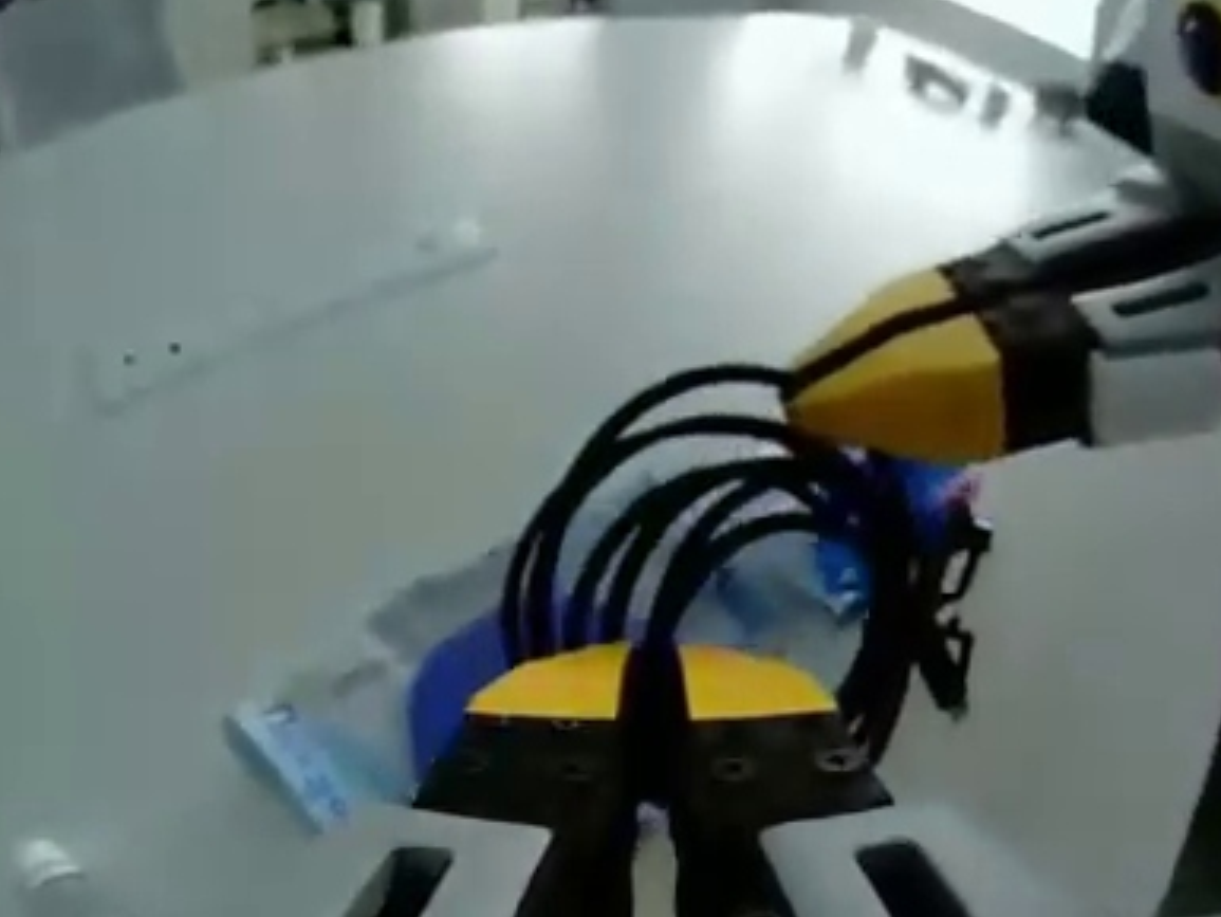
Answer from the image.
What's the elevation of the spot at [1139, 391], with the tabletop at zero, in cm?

Its height is 20.2 cm.

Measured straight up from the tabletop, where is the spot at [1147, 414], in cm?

It's 19.8 cm up.

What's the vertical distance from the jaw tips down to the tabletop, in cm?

The tips are 14.4 cm up.

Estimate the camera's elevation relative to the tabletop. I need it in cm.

The camera is at 26.2 cm.

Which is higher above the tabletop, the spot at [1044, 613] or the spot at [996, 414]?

It's the spot at [996, 414].

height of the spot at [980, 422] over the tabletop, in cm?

Its height is 18.2 cm.

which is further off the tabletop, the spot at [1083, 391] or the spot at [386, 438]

It's the spot at [1083, 391].

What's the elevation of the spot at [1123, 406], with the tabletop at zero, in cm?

It's 19.7 cm up.

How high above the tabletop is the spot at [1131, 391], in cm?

It's 20.1 cm up.

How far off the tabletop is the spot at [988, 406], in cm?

Its height is 18.5 cm.

